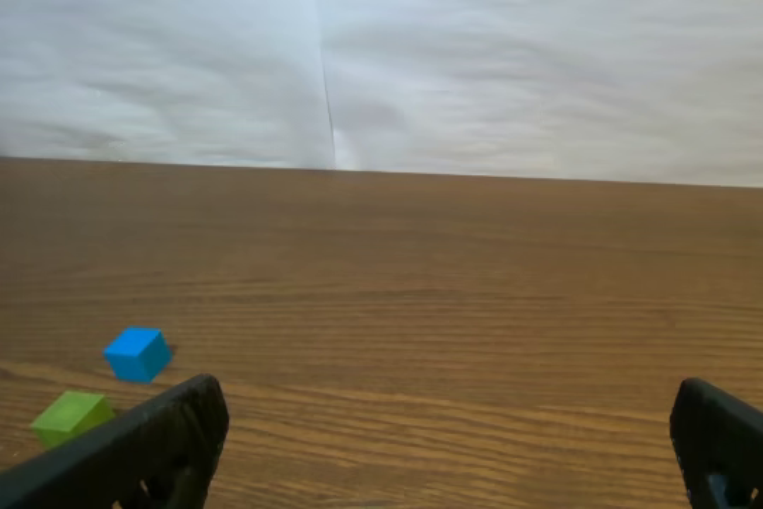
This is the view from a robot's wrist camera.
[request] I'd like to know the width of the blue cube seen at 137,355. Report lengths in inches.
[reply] The blue cube seen at 137,355 has a width of 1.7in.
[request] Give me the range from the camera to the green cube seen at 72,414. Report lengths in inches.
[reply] The depth of the green cube seen at 72,414 is 10.6in.
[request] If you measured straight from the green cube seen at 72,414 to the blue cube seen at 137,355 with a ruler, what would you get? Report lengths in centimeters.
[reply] The actual distance between the green cube seen at 72,414 and the blue cube seen at 137,355 is close to 5.3cm.
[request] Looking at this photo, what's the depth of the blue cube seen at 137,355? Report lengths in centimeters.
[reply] The distance from the camera to the blue cube seen at 137,355 is 31.5cm.
